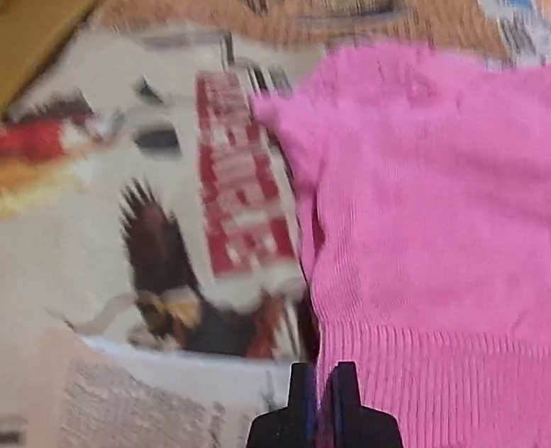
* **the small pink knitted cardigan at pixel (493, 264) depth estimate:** 0.166 meters.
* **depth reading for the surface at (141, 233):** 0.202 meters.
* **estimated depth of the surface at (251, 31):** 0.402 meters.
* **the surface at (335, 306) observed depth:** 0.156 meters.
